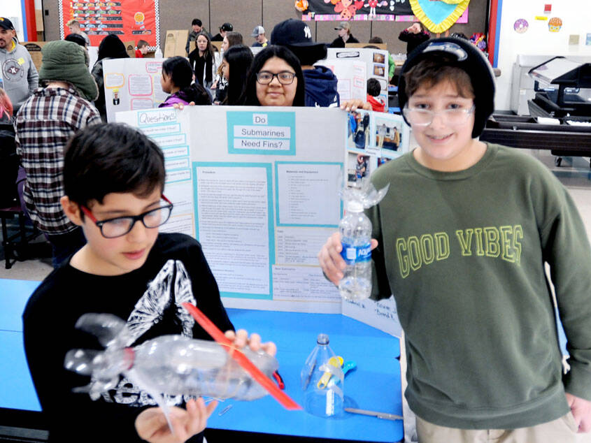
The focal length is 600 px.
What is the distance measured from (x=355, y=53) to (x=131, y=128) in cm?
632

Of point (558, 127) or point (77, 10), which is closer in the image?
point (558, 127)

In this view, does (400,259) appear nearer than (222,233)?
Yes

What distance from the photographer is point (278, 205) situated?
2.36 meters

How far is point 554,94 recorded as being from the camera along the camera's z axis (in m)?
8.27

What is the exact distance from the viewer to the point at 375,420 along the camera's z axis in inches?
70.0

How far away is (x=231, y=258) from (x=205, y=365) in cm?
134

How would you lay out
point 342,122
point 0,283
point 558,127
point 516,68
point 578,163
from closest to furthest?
point 342,122 → point 0,283 → point 558,127 → point 578,163 → point 516,68

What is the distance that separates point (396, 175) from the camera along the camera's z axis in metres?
1.56

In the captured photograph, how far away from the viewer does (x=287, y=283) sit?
2.44 m

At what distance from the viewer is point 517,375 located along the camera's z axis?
57.0 inches

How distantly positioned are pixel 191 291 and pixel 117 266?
0.22 m

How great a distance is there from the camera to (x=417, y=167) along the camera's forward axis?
5.02 ft

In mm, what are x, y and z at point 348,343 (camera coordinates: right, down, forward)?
(195, 447, 2214)

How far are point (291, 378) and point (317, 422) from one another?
0.76 ft

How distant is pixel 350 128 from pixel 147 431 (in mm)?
1345

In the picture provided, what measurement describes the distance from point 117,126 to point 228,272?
1.27 meters

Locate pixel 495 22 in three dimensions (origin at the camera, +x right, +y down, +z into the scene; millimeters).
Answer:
(3970, -3964, 12031)

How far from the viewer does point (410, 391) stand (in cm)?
159

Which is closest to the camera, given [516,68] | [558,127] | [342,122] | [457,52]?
[457,52]

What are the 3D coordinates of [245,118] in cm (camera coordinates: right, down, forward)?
(-19, -40, 231)

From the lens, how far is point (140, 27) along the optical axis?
533 inches

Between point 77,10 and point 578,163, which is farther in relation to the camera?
point 77,10
